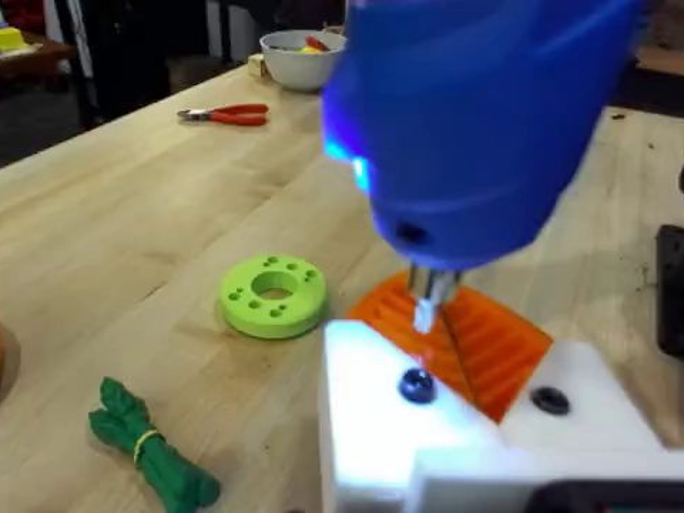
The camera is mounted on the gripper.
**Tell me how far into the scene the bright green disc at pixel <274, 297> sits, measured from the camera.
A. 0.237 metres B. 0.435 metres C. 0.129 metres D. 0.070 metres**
B

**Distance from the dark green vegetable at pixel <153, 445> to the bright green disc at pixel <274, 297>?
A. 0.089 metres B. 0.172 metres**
B

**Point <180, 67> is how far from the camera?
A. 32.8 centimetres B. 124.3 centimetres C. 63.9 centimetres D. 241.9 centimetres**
D

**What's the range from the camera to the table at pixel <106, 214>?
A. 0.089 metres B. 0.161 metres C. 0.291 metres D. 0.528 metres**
D

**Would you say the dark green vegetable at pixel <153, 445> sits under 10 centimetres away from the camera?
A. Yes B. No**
B

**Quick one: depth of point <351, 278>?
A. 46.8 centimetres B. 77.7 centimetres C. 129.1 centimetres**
A

